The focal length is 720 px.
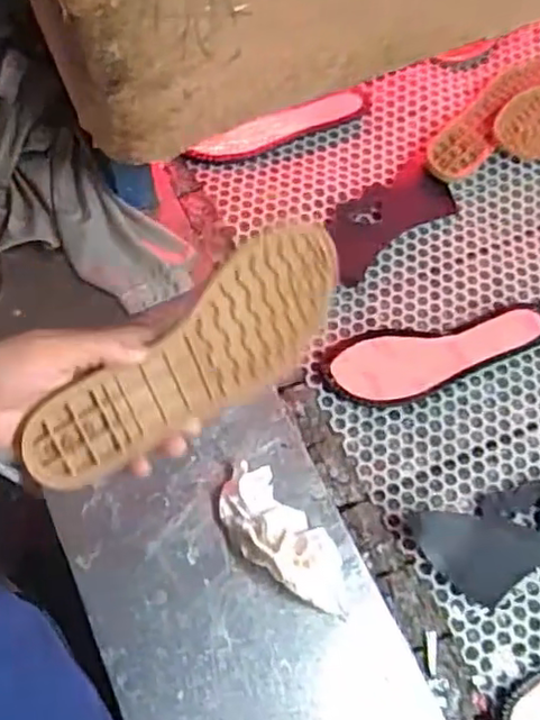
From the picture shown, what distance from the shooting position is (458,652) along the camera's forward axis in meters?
0.629

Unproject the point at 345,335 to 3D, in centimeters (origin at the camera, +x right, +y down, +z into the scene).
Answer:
(7.6, -2.6, 75.5)

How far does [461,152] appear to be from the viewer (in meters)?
0.841

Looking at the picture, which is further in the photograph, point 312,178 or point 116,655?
point 312,178

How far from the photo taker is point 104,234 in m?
0.739

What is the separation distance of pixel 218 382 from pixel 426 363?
0.333 meters

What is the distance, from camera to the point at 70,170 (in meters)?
0.756

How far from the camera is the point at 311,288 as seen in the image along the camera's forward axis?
0.495 m

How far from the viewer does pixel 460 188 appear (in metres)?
0.832

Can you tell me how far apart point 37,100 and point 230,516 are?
0.499m

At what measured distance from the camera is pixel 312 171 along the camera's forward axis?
0.835 meters

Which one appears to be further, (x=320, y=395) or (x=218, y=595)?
(x=320, y=395)

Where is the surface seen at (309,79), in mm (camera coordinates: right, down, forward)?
(34, -259, 671)

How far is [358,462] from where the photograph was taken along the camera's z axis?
696 mm

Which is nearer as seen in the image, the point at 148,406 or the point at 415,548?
the point at 148,406

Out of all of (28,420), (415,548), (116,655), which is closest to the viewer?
(28,420)

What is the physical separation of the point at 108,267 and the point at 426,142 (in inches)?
15.70

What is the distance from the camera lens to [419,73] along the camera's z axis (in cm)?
91.1

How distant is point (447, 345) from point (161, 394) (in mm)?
385

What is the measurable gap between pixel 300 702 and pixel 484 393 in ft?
1.117

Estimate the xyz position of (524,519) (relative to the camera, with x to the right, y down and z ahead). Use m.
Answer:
(0.229, 0.145, 0.680)

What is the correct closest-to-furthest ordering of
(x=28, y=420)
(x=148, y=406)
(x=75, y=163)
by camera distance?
(x=28, y=420) → (x=148, y=406) → (x=75, y=163)

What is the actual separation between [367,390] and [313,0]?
1.159ft
